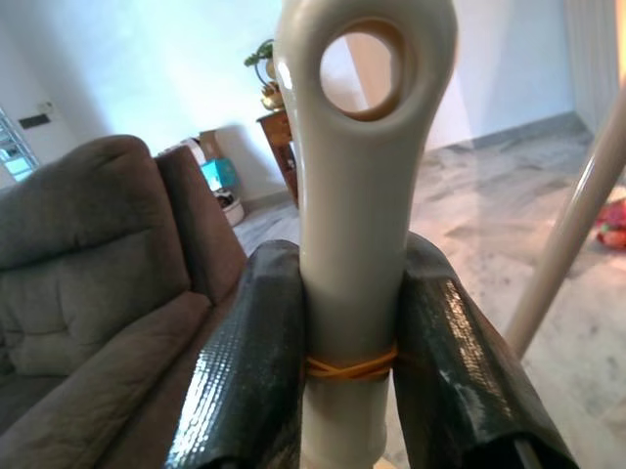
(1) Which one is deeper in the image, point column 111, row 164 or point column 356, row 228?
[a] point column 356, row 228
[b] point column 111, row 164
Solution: [b]
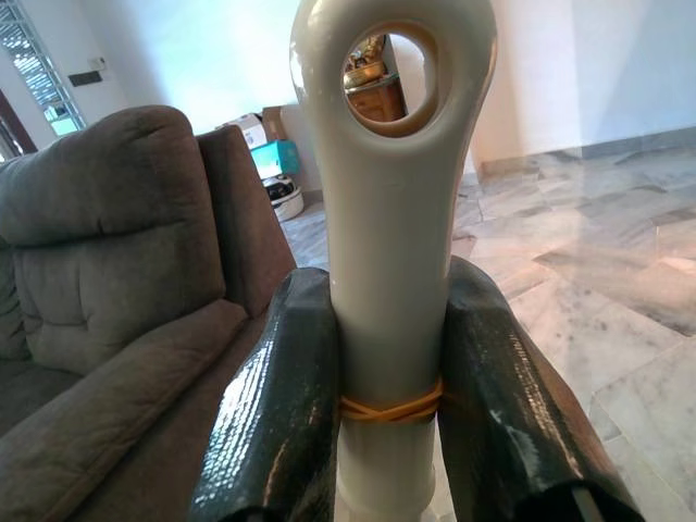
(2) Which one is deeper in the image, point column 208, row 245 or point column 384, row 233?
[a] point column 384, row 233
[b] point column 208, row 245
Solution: [b]
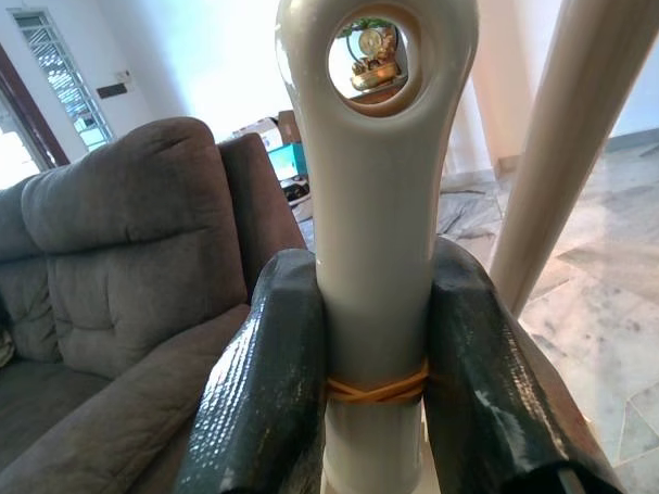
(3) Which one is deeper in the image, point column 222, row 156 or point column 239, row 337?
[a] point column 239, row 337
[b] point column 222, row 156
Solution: [b]
